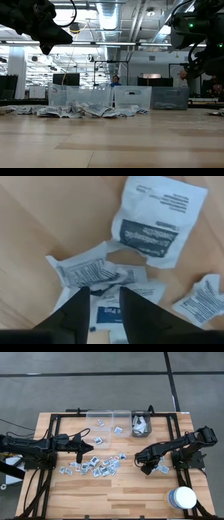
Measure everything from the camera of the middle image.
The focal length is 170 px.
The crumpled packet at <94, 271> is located 1.6 cm from the end effector's fingertips.
